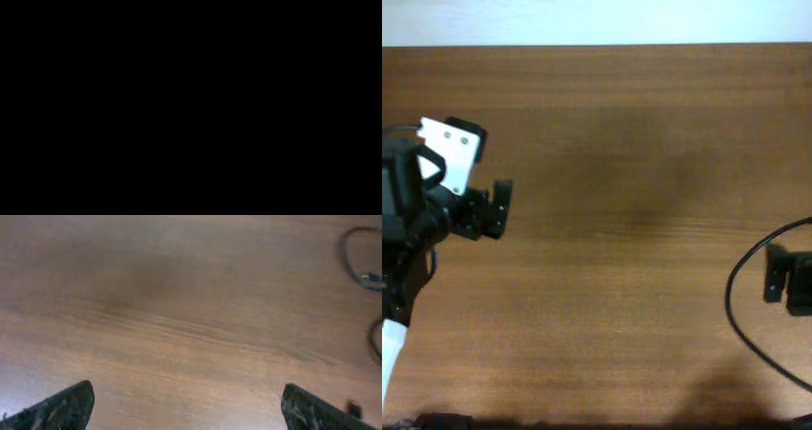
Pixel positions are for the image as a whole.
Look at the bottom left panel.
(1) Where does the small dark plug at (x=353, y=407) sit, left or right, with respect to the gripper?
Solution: right
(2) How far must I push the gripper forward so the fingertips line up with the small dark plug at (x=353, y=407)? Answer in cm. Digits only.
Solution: 15.3
